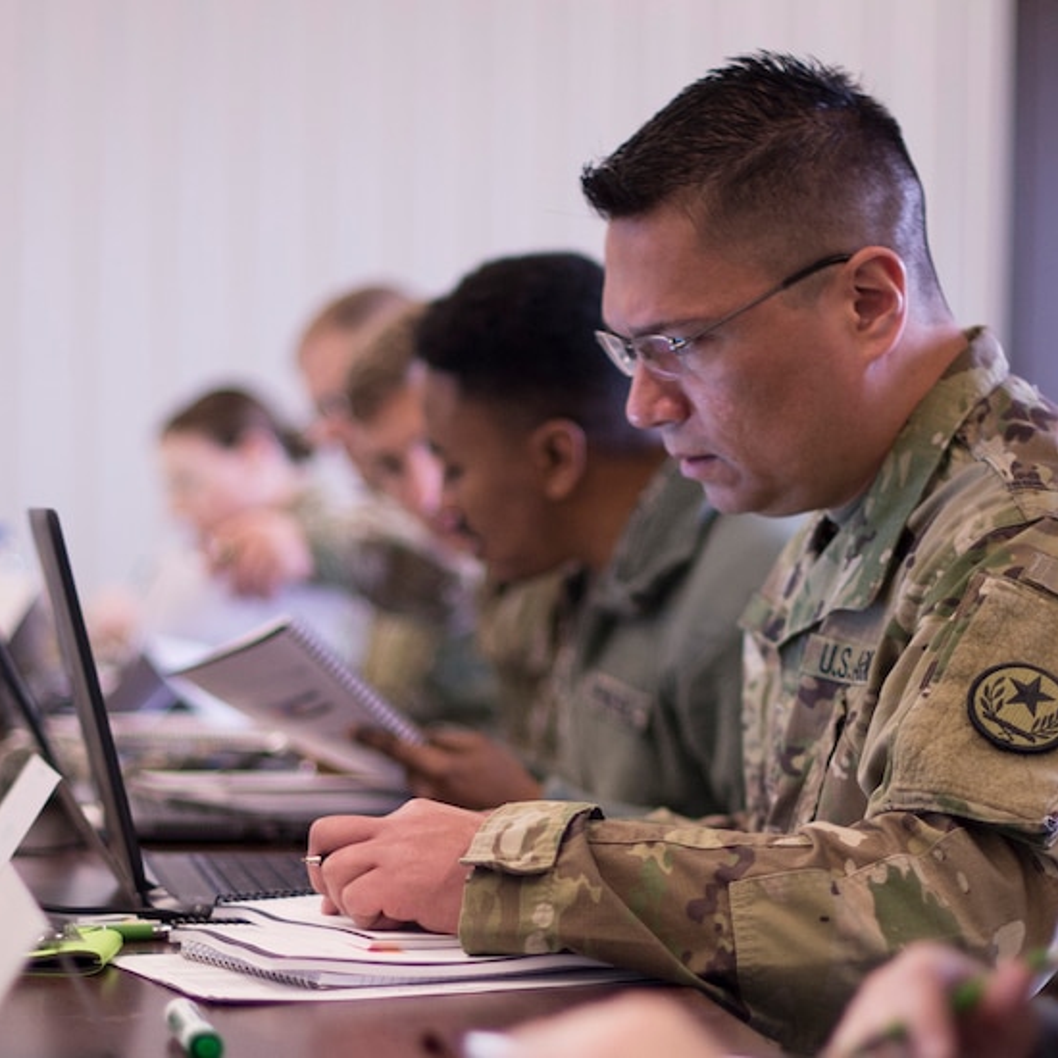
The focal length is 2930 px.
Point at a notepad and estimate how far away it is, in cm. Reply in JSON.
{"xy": [358, 951], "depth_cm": 151.4}
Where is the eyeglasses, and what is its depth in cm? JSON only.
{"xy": [678, 349], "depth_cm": 180.8}
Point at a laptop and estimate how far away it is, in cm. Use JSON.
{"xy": [110, 785], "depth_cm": 168.1}
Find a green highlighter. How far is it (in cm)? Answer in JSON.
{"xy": [66, 949], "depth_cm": 154.4}
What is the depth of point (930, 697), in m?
1.56
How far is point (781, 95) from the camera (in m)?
1.83
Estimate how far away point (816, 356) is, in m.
1.78
